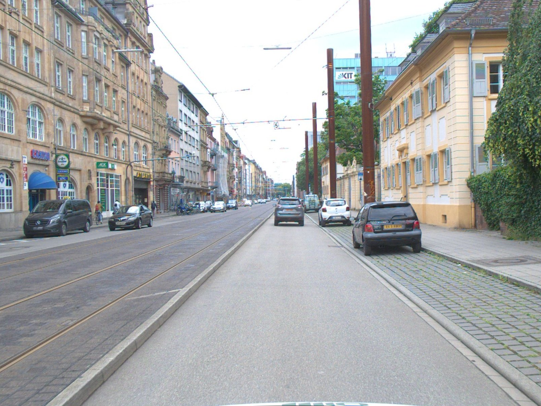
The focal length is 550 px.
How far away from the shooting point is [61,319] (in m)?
6.76

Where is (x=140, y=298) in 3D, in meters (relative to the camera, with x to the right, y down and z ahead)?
(-1.87, 1.32, 7.98)

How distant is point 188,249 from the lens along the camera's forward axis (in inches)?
663

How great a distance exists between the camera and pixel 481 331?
6180mm

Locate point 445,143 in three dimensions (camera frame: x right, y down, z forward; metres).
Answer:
(7.48, -2.44, 23.03)

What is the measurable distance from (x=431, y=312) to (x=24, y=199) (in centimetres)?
3275

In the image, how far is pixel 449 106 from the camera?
22.3 m

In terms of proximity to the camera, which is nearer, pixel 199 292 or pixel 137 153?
pixel 199 292

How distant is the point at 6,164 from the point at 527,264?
31.1 m

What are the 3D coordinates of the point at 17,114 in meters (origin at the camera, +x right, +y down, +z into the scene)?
(-15.65, -5.24, 34.57)

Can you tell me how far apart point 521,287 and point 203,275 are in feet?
18.3

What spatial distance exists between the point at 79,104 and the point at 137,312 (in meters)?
41.0

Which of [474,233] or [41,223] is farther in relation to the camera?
[41,223]

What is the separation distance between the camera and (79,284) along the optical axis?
985cm

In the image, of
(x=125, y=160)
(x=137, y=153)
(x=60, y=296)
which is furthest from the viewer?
(x=137, y=153)

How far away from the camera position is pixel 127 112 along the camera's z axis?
191ft

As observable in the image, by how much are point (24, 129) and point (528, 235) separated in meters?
31.6

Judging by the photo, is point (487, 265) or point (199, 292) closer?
point (199, 292)

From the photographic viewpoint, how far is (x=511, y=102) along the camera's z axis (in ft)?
42.0

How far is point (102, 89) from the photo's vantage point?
4782 centimetres

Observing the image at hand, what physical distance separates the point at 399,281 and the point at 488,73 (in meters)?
14.4

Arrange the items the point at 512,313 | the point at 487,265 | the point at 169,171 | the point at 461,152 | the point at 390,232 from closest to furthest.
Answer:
the point at 512,313 → the point at 487,265 → the point at 390,232 → the point at 461,152 → the point at 169,171

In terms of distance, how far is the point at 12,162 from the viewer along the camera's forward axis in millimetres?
33893
